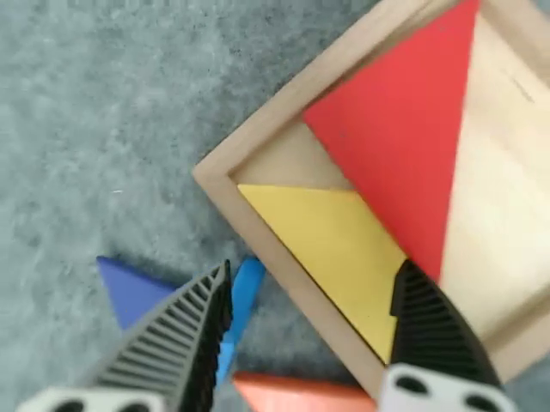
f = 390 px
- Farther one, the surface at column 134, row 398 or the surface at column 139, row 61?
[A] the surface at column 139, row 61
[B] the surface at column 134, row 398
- [A] the surface at column 139, row 61
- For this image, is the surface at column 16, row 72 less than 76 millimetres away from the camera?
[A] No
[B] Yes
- [A] No
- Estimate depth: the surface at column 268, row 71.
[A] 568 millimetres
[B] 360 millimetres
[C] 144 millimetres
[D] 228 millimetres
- [C] 144 millimetres
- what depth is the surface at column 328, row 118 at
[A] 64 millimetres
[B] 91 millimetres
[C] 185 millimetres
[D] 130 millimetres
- [D] 130 millimetres
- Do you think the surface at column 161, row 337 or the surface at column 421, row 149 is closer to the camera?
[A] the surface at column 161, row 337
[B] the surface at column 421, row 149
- [A] the surface at column 161, row 337
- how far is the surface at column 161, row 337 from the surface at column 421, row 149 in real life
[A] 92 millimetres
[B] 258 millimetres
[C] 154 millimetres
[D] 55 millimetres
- [A] 92 millimetres
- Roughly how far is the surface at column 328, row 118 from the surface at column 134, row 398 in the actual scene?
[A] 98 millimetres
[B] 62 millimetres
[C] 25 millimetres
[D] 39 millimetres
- [A] 98 millimetres
